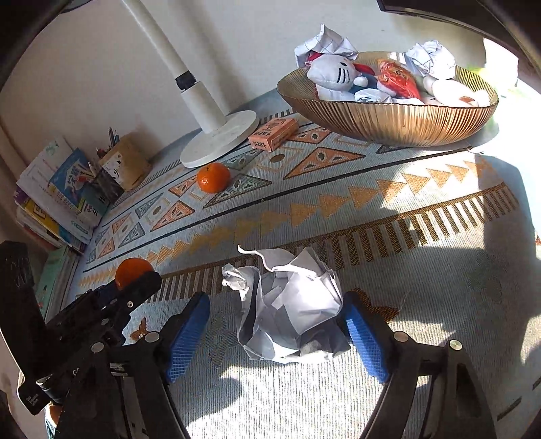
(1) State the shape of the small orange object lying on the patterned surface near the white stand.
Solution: Round, like a ball
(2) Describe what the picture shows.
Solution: A black gripper reaches over a patterned surface with a crumpled piece of white paper in front, a gold bowl full of assorted items behind it, and a small orange ball, a small box and a white stand further back.
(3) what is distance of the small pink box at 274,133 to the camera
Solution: 23.4 centimeters
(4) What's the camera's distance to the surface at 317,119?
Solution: 16.6 centimeters
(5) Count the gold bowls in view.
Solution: One
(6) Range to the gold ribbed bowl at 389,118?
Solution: 10.8 centimeters
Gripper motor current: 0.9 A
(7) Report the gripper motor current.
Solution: The gripper motor current is 0.9 A.
